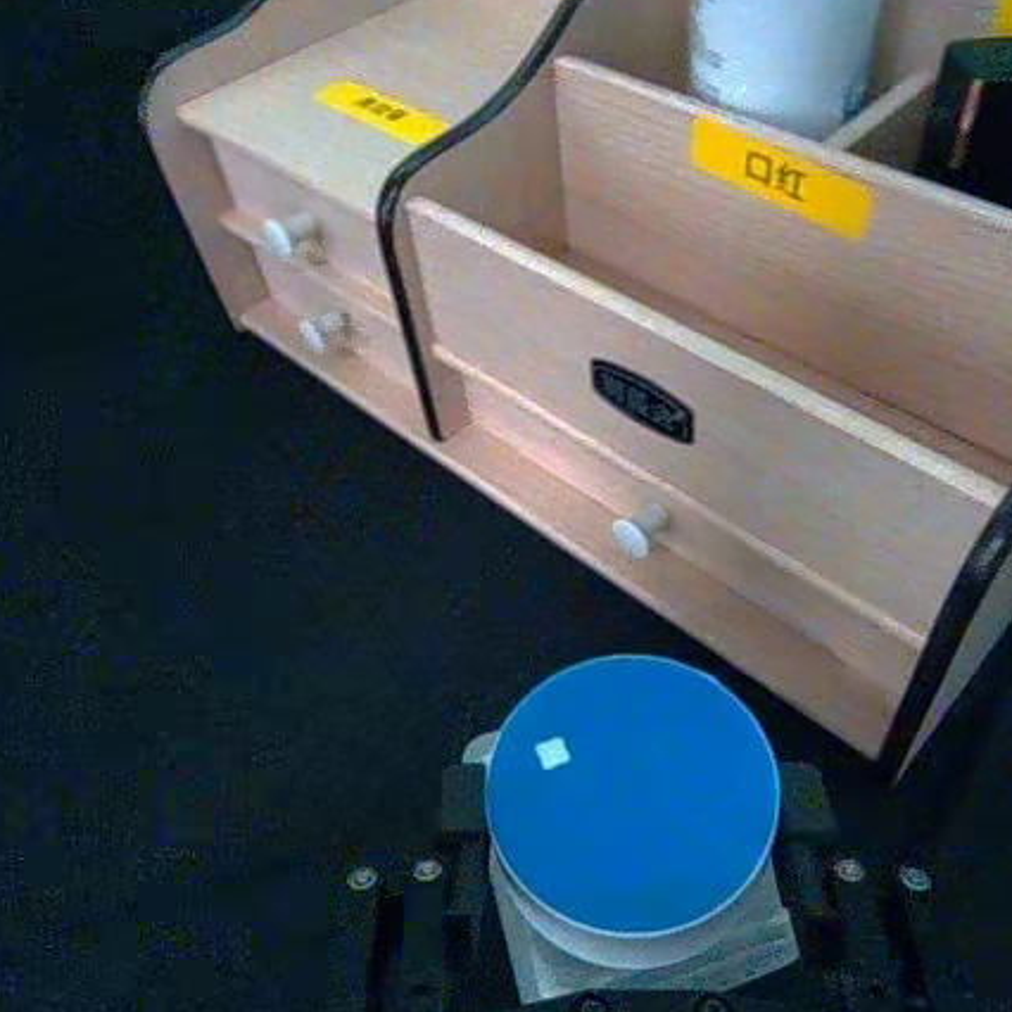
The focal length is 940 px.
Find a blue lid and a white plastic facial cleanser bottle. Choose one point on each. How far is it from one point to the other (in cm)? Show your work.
Blue lid: pixel (633, 775), depth: about 15.2 cm
White plastic facial cleanser bottle: pixel (787, 3), depth: about 20.7 cm
Difference across the image: about 16.0 cm
Depth difference = 20.7 - 15.2 = 5.5 cm
Straight-line distance = sqrt(difference across the image^2 + depth difference^2) = sqrt(16.0^2 + 5.5^2) = 16.9 cm
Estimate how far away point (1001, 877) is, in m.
0.21
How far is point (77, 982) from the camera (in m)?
0.21
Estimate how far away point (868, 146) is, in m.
0.23
